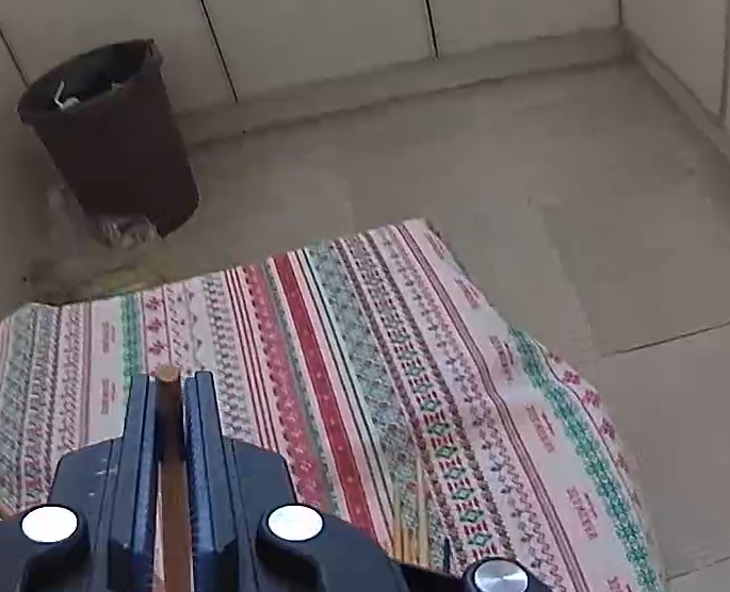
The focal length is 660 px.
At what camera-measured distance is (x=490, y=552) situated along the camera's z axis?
0.394 m

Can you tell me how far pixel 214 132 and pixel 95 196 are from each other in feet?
1.118

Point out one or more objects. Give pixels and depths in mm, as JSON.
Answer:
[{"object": "cloth", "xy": [396, 364], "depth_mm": 505}]

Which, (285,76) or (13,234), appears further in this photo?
(285,76)

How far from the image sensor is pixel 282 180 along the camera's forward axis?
1.186 meters

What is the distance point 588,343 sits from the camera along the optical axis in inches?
32.31

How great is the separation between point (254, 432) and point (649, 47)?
1059mm

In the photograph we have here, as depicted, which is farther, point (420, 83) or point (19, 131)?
point (420, 83)

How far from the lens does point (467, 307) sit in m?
0.538

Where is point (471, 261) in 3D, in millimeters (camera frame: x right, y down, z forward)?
(159, -48, 962)

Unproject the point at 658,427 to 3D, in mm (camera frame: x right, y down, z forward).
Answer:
(357, 157, 717)

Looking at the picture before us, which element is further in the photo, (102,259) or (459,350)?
(102,259)

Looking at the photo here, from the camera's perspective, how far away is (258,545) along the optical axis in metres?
0.072

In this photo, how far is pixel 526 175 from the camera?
1078mm

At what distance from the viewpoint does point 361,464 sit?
1.470 ft

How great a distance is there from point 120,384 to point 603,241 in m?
0.717

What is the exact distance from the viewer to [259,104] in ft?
4.109

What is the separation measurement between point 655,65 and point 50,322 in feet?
3.758
